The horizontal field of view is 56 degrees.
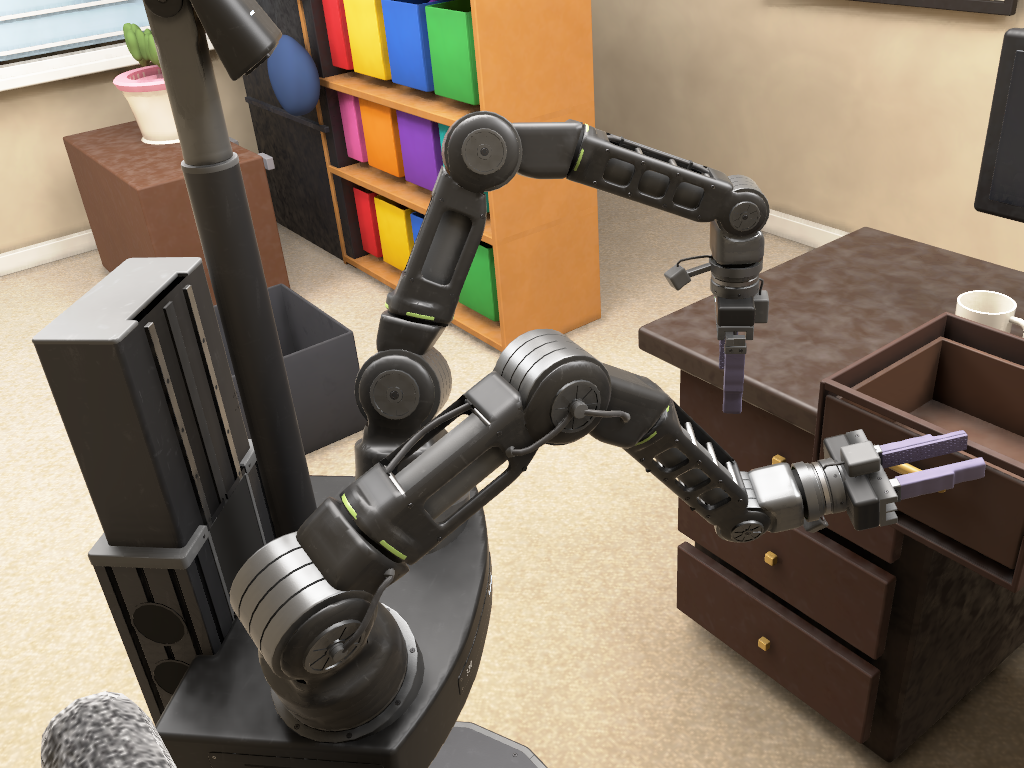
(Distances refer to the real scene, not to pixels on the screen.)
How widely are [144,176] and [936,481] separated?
3123 mm

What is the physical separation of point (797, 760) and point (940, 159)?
2380 mm

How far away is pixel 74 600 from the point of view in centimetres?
241.4

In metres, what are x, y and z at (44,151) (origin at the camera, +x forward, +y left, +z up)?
(4.306, 2.106, 1.047)

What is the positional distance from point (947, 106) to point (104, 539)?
319.5cm

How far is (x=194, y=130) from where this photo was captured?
2.811 ft

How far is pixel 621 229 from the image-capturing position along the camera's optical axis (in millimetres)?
4277

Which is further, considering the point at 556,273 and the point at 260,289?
the point at 556,273

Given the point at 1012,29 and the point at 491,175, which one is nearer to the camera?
the point at 491,175

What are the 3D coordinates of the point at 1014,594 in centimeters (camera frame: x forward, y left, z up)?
(189.7, -99.7, -41.8)

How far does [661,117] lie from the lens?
4.438 metres

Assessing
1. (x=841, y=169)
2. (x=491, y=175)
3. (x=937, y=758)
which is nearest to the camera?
(x=491, y=175)

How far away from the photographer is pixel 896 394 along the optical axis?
4.476 feet

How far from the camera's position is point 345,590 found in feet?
2.784

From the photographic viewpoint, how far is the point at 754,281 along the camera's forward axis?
1.253 meters

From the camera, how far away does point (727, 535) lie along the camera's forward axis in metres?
1.105

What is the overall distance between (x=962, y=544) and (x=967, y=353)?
0.303m

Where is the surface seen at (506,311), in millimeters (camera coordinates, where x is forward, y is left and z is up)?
(3243, 19, 246)

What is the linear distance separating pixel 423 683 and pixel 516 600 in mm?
1299

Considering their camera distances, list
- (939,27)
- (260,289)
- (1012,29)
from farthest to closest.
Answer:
(939,27) → (1012,29) → (260,289)

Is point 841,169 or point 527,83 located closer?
point 527,83

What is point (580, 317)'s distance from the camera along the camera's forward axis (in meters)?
3.470

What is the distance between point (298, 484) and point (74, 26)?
3.864m
